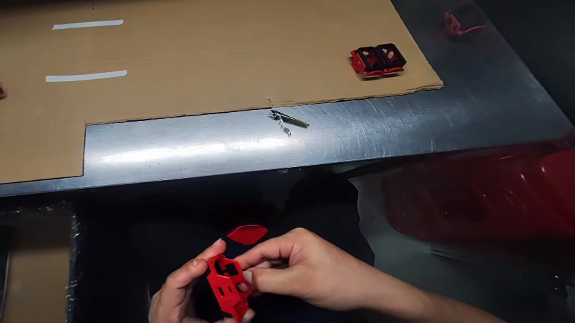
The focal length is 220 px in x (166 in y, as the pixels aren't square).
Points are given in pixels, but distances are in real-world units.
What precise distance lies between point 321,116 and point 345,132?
0.045m

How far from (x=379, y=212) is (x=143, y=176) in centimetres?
119.2

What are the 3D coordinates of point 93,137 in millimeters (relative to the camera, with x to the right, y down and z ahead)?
(-276, -47, 252)

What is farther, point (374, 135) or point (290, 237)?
point (374, 135)

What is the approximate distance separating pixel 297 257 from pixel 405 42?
478mm

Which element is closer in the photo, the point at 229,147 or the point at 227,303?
the point at 227,303

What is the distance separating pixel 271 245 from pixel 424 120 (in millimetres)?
328

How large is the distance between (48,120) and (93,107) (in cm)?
7.2

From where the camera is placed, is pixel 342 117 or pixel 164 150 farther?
pixel 342 117

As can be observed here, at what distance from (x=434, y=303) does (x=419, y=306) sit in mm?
21

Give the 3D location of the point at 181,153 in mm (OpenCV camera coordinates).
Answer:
(-146, -15, 279)

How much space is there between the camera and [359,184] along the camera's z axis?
1.227 m

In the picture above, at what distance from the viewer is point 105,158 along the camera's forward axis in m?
0.248

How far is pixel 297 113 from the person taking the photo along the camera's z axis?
1.108 feet

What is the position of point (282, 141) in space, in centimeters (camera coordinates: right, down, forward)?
(-0.9, -3.8, 32.1)

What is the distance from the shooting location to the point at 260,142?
0.313 metres

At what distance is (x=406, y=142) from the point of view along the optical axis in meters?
0.368

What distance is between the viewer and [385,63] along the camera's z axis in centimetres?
38.2

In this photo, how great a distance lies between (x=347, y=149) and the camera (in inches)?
13.47

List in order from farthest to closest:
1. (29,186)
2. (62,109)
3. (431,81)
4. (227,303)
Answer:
(431,81) > (62,109) > (29,186) > (227,303)

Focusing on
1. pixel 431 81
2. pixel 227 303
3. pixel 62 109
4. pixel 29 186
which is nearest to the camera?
pixel 227 303

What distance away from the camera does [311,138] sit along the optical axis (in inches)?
13.05

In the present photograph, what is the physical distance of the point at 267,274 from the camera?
18.6cm
